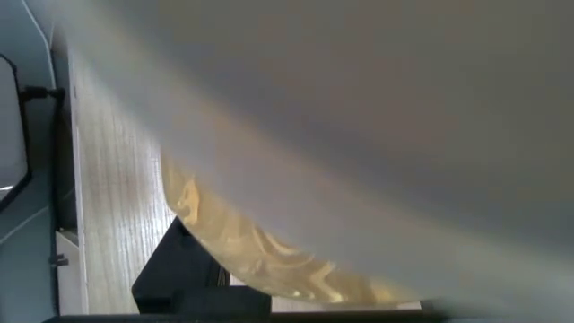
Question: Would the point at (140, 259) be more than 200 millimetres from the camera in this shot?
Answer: Yes

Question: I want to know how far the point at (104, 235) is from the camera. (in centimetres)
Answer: 23.9

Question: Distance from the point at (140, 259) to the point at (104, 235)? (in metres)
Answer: 0.036

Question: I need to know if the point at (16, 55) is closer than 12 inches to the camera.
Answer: No

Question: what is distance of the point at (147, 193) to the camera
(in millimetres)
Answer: 259

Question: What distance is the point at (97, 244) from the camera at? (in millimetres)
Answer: 236

